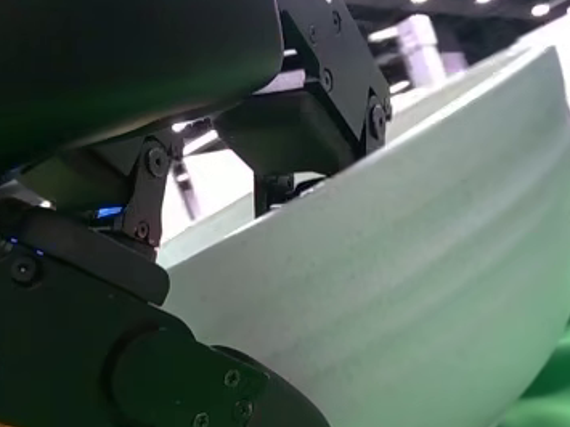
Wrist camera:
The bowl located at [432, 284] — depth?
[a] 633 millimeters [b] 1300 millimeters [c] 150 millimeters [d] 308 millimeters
[c]
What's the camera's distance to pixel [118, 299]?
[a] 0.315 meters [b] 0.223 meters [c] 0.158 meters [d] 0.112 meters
[d]
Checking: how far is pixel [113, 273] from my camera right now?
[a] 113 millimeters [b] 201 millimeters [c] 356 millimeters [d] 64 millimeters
[a]
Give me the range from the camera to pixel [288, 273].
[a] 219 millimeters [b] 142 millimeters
[b]
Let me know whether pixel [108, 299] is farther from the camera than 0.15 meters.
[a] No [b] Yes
[a]
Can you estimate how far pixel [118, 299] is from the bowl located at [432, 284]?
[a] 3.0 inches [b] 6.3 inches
[a]
